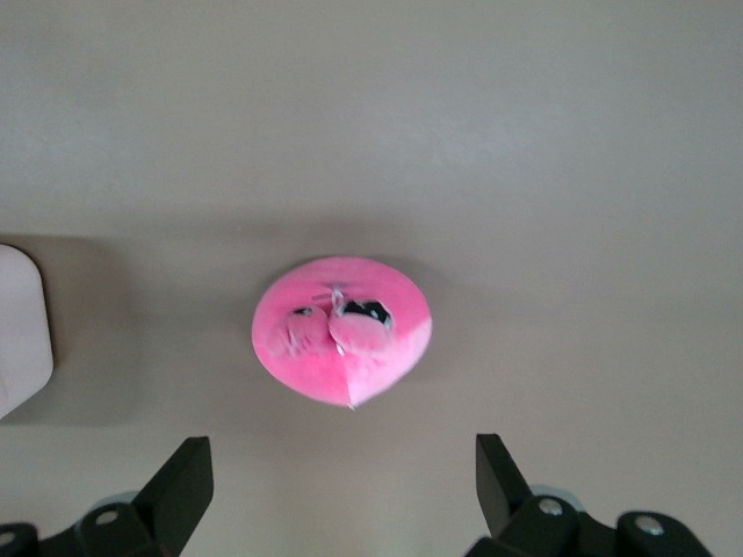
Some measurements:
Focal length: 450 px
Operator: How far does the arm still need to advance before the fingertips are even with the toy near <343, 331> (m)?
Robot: 0.216 meters
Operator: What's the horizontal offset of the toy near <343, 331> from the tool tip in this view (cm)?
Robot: left by 1.3 centimeters
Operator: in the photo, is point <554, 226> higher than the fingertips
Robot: yes
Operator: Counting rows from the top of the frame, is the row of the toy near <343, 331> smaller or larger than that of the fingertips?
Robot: smaller
